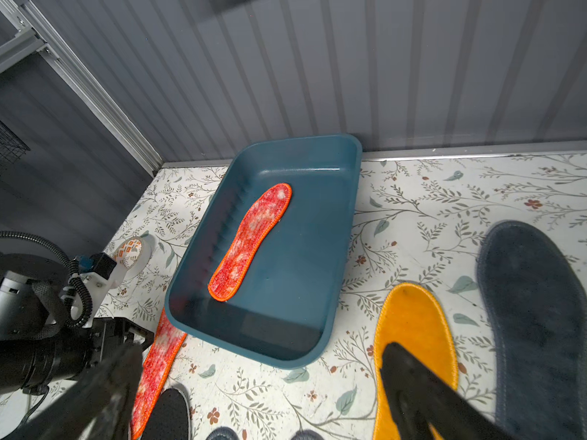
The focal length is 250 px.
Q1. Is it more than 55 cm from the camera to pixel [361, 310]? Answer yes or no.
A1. no

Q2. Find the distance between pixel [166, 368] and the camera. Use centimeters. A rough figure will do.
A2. 35

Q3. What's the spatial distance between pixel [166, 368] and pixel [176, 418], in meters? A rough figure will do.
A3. 0.06

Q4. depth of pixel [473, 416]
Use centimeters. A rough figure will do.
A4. 7

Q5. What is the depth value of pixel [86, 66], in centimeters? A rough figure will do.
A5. 54

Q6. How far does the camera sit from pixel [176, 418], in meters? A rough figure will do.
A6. 0.32

